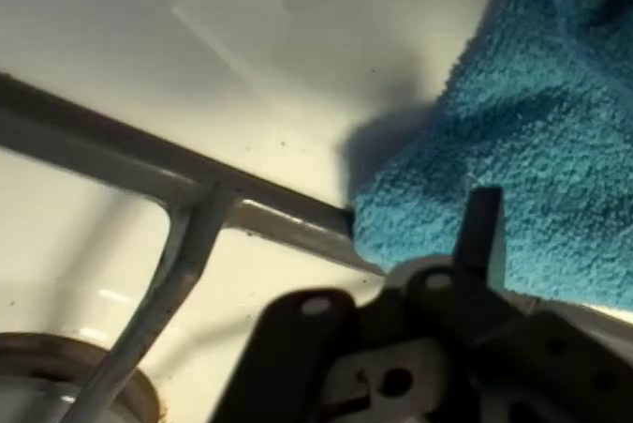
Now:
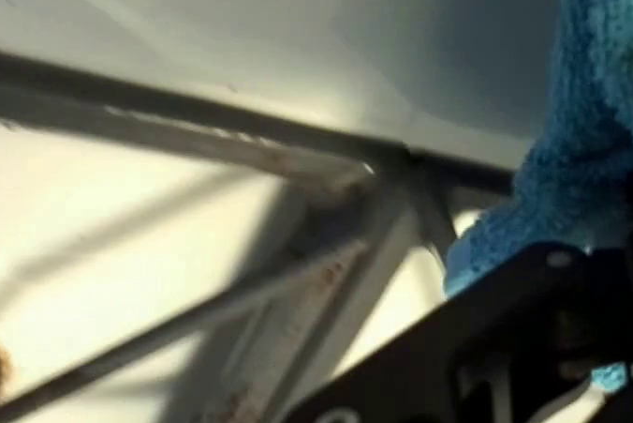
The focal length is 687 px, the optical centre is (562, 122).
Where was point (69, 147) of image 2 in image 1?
[271, 245]
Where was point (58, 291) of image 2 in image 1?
[222, 358]
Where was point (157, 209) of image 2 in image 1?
hidden
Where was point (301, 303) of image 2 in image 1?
hidden
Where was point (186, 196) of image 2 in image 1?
hidden
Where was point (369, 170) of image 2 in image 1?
hidden
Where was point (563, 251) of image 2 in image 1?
on the gripper
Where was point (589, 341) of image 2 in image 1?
on the gripper
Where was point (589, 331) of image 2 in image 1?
on the gripper
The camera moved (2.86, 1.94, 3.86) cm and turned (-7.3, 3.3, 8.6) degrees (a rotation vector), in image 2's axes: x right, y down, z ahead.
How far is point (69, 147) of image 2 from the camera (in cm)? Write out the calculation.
In image 1: (271, 245)
Lens distortion: small
With the camera's turn undone = (271, 245) rotated by (7.3, -3.3, -8.6) degrees = (245, 204)
Disparity in x = 245 - 69 = 176 px
Pixels from centre = 245 - 562 = -317 px
Depth = (focal length * move right - pixels from centre * move ahead) / disparity = (687 * 2.86 - (-317) * 3.86) / 176 = (1964.82 - (-1223.62)) / 176 = 3188.44 / 176 = 18.1 cm
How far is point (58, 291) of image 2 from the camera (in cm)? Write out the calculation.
In image 1: (222, 358)
Lens distortion: small
With the camera's turn undone = (222, 358) rotated by (7.3, -3.3, -8.6) degrees = (219, 319)
Disparity in x = 219 - 58 = 161 px
Pixels from centre = 219 - 562 = -343 px
Depth = (focal length * move right - pixels from centre * move ahead) / disparity = (687 * 2.86 - (-343) * 3.86) / 161 = (1964.82 - (-1323.98)) / 161 = 3288.8 / 161 = 20.4 cm
